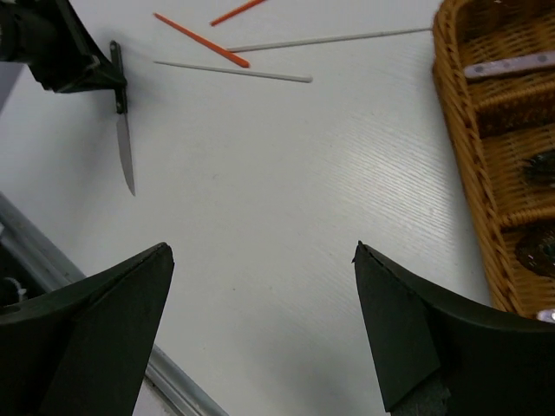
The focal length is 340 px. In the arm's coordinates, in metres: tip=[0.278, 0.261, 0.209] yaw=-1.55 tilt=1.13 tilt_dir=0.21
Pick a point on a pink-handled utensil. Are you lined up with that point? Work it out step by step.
Pink-handled utensil: pixel (512, 65)
Where the gripper would land if lowered straight down: (346, 269)
Gap right in the picture ≈ 0.152 m
Gap up in the picture ≈ 0.169 m
Picture right, in the arm's axes = (cos(yaw), sin(yaw)) = (cos(-1.55), sin(-1.55)) = (0.021, -1.000)
Picture up, in the arm's axes = (-sin(yaw), cos(yaw)) = (1.000, 0.021)
Move = gap right * picture right + gap up * picture up = 0.152 * (0.021, -1.000) + 0.169 * (1.000, 0.021) = (0.172, -0.148) m
New position = tip + move = (0.278, 0.261) + (0.172, -0.148) = (0.450, 0.113) m
Distance to move = sqrt(0.172^2 + (-0.148)^2) = 0.227 m
Lined up (within 0.02 m)? 0.227 >= 0.02, so no
